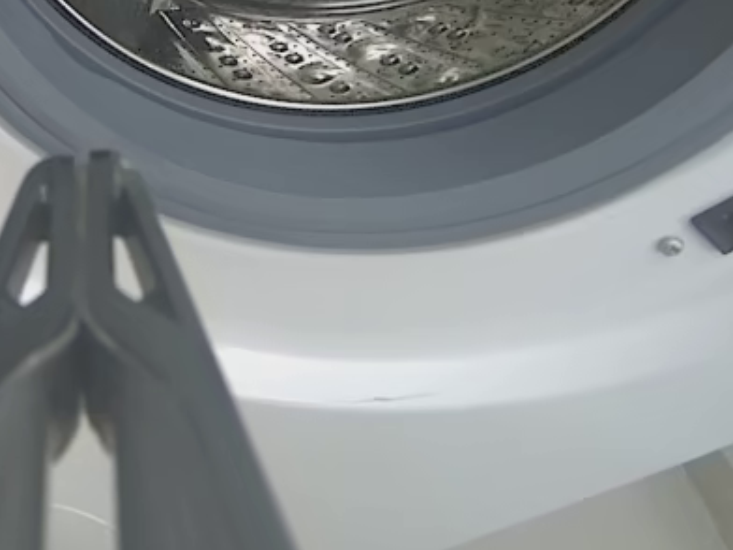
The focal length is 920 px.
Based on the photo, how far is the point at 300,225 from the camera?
397 millimetres

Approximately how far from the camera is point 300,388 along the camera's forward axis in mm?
448

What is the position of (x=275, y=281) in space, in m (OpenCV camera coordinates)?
(-0.041, 0.004, 0.424)

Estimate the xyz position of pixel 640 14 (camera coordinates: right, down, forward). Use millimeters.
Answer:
(107, -106, 402)

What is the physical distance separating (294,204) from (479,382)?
119 mm

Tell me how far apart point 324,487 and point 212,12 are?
387 mm

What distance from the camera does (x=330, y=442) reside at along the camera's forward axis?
1.537 feet

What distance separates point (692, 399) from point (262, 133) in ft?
0.686

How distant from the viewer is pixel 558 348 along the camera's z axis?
0.443m

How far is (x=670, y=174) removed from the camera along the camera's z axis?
38.8 cm

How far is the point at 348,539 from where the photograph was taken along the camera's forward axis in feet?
1.751

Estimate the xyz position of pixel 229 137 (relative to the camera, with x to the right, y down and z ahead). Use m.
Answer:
(-0.061, -0.061, 0.418)

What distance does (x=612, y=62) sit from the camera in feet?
1.303

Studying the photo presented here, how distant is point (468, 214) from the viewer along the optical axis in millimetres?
396

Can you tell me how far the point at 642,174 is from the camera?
383mm
